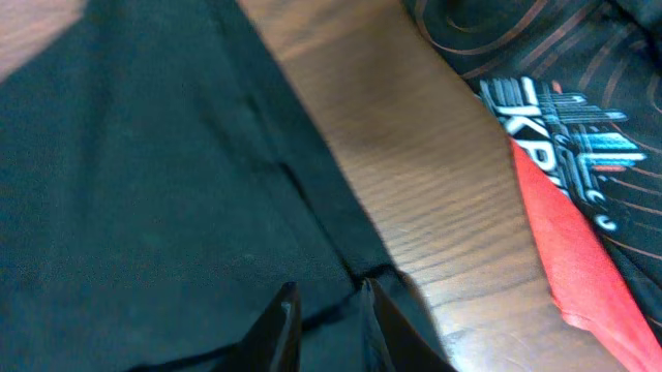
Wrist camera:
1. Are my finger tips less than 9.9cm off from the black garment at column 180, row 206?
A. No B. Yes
A
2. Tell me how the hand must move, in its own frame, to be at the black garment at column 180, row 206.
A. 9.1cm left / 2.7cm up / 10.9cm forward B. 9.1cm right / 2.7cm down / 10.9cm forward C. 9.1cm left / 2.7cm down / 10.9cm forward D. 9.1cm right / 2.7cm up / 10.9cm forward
C
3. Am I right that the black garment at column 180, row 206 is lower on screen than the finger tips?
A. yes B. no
B
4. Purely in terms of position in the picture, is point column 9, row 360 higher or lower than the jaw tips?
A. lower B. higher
A
